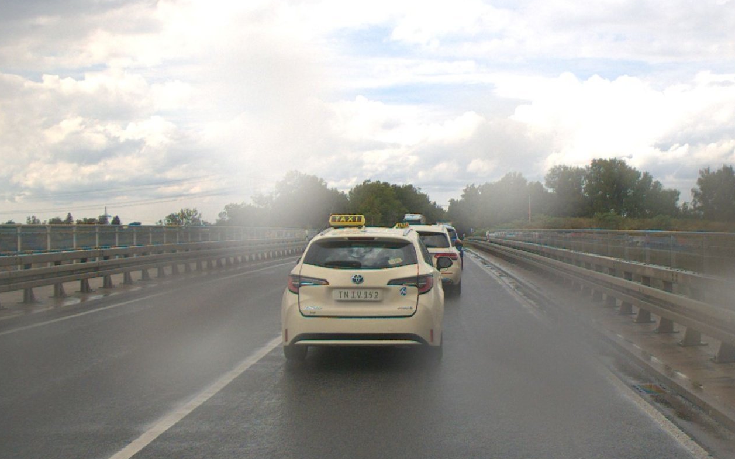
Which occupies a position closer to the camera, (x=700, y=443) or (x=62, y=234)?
(x=700, y=443)

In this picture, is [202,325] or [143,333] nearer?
[143,333]

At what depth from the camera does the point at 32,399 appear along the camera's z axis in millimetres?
8519

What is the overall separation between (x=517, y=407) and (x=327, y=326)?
7.92 feet

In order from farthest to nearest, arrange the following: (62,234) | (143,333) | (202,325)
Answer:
(62,234) → (202,325) → (143,333)

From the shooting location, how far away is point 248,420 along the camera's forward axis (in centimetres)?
734

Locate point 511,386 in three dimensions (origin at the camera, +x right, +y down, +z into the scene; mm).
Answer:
(1363, 1423, 8902)

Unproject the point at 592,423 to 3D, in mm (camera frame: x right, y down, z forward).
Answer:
(1712, 1413, 7083)

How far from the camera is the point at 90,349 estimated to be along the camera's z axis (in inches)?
451

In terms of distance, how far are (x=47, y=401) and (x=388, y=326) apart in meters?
3.18

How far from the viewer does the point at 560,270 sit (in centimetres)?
2116

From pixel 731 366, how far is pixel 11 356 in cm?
782

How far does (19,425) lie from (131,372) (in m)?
2.56

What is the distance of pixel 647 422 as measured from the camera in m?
7.21

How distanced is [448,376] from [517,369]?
34.2 inches

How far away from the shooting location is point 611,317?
14.4 m

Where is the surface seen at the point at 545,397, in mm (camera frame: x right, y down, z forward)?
(1577, 1421, 8273)

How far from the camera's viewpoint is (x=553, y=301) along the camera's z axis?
1819 cm

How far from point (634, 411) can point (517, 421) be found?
3.67 feet

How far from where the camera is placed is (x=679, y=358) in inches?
389

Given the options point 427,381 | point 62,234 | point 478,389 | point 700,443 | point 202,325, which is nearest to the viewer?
point 700,443

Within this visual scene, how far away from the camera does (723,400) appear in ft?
24.8

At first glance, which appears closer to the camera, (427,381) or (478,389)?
(478,389)
